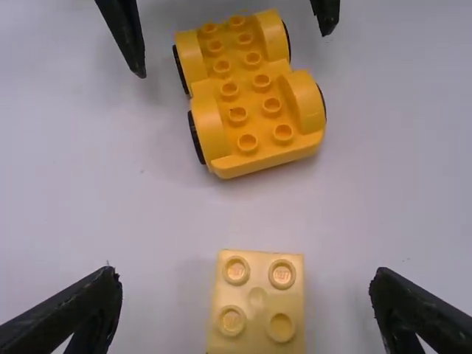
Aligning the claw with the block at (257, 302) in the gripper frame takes 0.5cm right and 0.6cm down.
